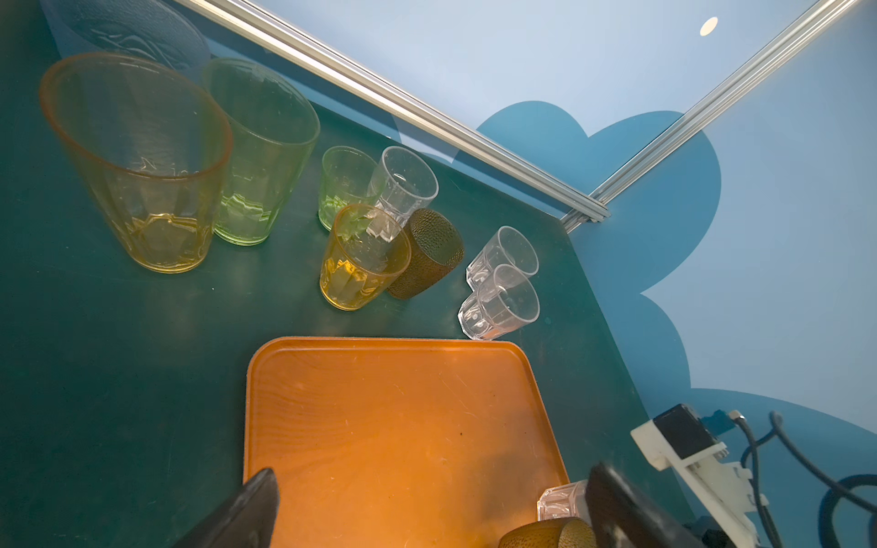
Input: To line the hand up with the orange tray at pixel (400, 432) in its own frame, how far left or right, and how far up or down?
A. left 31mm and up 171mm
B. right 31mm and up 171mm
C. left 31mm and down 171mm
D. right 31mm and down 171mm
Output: C
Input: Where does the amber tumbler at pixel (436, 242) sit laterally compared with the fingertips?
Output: Right 9mm
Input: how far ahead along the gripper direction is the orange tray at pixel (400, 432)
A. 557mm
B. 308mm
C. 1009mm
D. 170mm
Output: D
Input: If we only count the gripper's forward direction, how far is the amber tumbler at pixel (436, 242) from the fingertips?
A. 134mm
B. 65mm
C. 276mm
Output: C
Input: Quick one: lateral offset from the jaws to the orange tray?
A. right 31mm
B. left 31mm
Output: B
